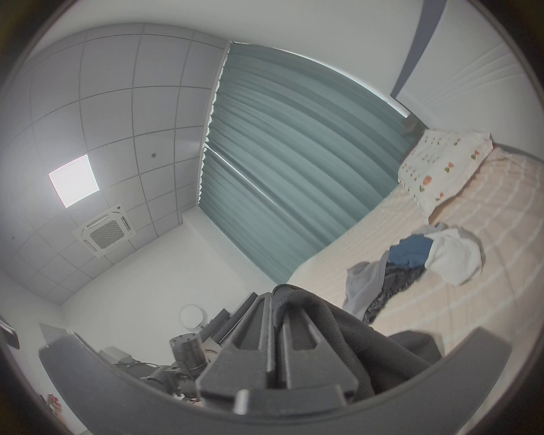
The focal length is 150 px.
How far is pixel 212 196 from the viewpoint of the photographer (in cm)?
291.9

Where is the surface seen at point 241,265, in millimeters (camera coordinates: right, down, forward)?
(-636, 1021, 3041)

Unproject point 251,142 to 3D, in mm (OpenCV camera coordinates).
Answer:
(-267, -1011, 1819)

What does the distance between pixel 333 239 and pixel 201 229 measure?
2.77m

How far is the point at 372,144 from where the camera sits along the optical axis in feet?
3.68

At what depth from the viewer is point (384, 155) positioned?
1097 mm

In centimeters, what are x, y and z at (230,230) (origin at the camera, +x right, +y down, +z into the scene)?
(-88.4, 27.3, 308.1)

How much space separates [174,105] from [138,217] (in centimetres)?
198.9

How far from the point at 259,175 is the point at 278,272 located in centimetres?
186.5

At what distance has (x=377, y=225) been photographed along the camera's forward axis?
2.711 ft

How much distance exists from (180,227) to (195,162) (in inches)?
66.91

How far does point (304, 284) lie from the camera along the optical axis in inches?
47.07

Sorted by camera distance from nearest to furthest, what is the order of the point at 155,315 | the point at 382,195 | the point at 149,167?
the point at 382,195 < the point at 149,167 < the point at 155,315

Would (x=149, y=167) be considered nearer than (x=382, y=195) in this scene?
No

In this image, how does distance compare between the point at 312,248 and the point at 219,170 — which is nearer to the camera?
the point at 312,248

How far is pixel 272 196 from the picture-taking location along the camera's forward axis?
6.725 feet

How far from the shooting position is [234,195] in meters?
2.50

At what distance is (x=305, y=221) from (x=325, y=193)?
0.50m

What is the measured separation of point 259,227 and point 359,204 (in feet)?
5.30

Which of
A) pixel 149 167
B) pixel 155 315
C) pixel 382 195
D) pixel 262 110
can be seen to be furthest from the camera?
pixel 155 315

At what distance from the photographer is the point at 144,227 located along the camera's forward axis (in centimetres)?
236.3

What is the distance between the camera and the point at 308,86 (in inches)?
45.32

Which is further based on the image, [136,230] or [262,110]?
[136,230]
